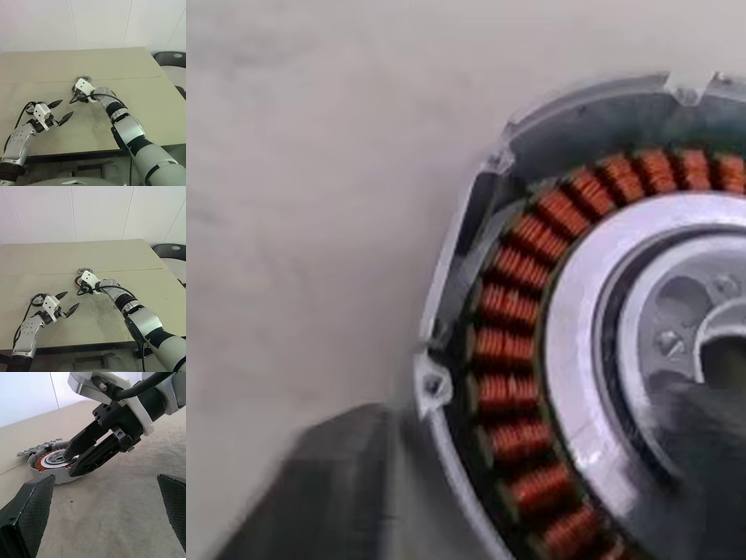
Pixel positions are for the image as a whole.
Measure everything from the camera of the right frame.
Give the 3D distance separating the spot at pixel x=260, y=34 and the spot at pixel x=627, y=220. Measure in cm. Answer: Looks like 7.1 cm.
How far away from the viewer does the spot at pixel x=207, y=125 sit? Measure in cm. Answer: About 13.4 cm.
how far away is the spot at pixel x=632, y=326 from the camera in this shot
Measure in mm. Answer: The camera is 107 mm from the spot at pixel x=632, y=326.
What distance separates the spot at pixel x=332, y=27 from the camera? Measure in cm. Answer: The depth is 15.1 cm.
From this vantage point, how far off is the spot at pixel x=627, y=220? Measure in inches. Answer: The camera is 4.5 in from the spot at pixel x=627, y=220.
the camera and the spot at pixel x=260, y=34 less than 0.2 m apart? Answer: Yep
